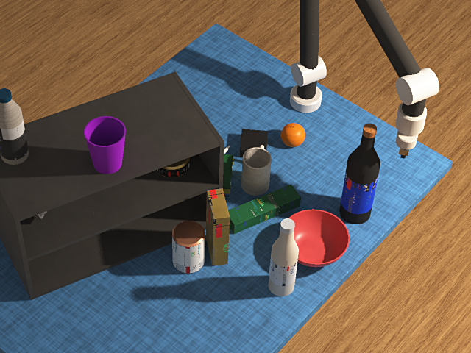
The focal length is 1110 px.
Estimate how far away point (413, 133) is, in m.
2.45
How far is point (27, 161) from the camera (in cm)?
238.5
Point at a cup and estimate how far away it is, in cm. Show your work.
Location: (105, 143)
Opposite edges: (104, 116), (104, 173)
Apparent span = 173 - 116 = 57 px
Physical span ≈ 12.0 cm
Distance = focal length * physical span / apparent span = 1110 * 12.0 / 57 = 233.7 cm
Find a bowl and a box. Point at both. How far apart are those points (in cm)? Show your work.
Bowl: pixel (319, 237), depth ≈ 263.8 cm
Box: pixel (252, 140), depth ≈ 280.0 cm
Offset in the image plane ≈ 28.4 cm
Depth offset = 280.0 - 263.8 = 16.2 cm
Total distance = sqrt(offset in the image plane^2 + depth offset^2) = sqrt(28.4^2 + 16.2^2) = 32.7 cm
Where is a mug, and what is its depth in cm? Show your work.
Location: (256, 170)
Opposite edges: (255, 195), (257, 147)
Apparent span = sqrt((257 - 255)^2 + (195 - 147)^2) = 48 px
Physical span ≈ 11.8 cm
Distance = focal length * physical span / apparent span = 1110 * 11.8 / 48 = 272.9 cm
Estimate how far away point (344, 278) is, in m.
2.58
